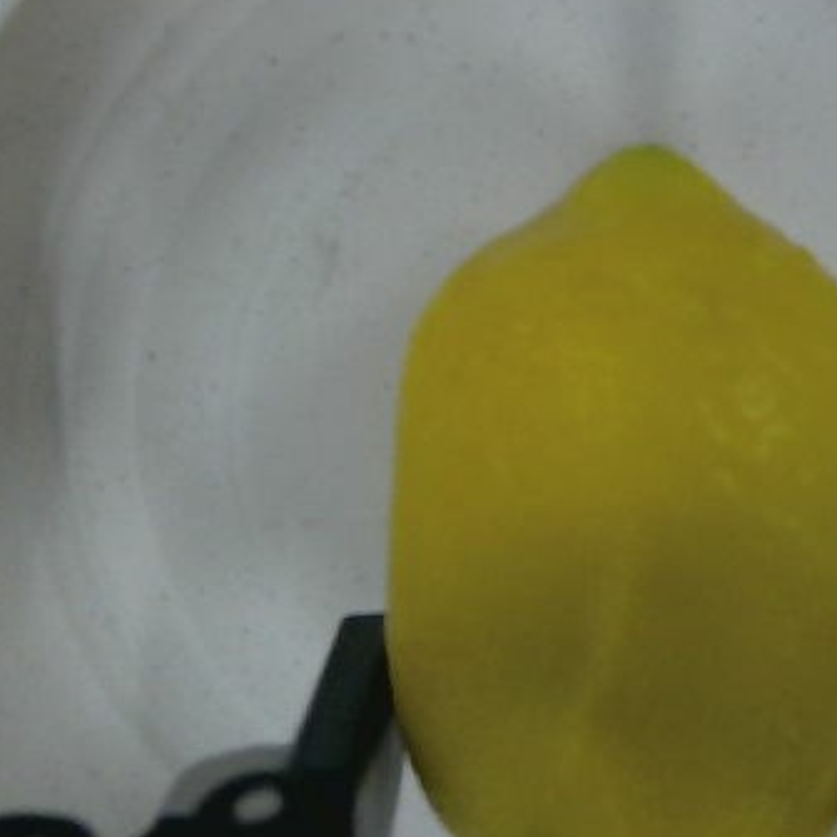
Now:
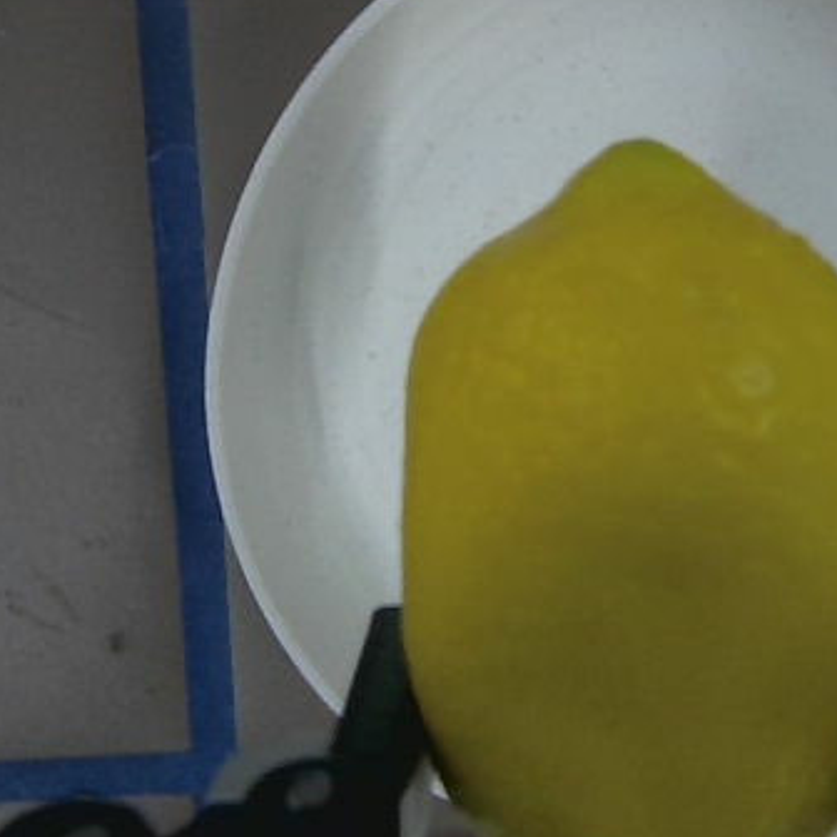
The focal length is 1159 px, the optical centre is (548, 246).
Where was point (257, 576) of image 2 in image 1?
out of view
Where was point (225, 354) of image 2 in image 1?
out of view
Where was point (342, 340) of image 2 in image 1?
[109, 327]
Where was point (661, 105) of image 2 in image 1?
[632, 53]
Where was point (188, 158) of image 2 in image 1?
out of view
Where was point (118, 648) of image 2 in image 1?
out of view
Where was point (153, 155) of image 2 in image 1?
out of view
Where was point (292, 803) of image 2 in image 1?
on the gripper
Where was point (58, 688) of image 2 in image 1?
out of view
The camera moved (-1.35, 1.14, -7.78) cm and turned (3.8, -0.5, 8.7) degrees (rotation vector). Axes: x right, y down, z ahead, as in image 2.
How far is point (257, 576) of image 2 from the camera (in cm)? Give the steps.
Same point in image 1: out of view, so can't triangulate
Depth ≈ 21.9 cm
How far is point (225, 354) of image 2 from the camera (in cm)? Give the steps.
Same point in image 1: out of view, so can't triangulate
Depth ≈ 21.2 cm
